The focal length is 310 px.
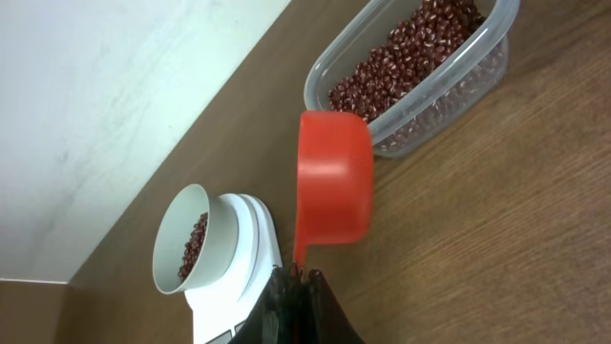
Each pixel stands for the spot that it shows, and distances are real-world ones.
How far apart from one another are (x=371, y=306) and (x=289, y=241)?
0.119 metres

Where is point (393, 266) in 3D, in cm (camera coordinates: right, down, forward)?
(7.4, 7.7, 25.0)

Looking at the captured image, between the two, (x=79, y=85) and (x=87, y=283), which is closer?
(x=79, y=85)

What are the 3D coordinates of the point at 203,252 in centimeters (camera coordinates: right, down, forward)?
(-9.6, 7.9, 29.9)

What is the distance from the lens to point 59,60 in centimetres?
52.2

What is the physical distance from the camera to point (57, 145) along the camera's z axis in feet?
2.060

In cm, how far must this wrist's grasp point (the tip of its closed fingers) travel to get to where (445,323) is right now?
16.8

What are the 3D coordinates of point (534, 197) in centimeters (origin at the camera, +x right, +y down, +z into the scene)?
(15.1, 1.7, 20.0)

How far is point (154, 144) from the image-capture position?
685 mm

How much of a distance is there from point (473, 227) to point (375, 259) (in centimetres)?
8.2

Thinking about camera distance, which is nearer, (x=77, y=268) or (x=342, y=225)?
(x=342, y=225)

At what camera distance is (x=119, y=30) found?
51.2 cm

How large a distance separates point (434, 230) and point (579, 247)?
84mm

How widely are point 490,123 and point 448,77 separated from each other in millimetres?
70

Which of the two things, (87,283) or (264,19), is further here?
(87,283)

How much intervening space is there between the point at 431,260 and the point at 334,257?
0.302ft

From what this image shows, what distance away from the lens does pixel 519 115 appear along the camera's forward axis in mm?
223

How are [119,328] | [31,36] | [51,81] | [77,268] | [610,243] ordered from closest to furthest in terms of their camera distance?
[610,243] → [31,36] → [51,81] → [119,328] → [77,268]

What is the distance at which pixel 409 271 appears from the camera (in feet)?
0.788

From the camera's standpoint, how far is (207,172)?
541 mm

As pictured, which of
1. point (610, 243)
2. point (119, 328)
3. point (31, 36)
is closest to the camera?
point (610, 243)

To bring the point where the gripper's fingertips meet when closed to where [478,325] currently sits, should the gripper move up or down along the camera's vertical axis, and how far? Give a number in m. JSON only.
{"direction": "down", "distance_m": 0.064}

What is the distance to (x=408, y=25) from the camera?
268 millimetres

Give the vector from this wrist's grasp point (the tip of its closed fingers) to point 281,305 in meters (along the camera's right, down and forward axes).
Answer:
(-0.005, -0.005, -0.026)

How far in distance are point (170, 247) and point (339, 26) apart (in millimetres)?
364

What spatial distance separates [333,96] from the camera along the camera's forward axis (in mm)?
290

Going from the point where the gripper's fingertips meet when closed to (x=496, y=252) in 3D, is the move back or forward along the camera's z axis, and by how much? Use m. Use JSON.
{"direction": "forward", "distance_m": 0.110}
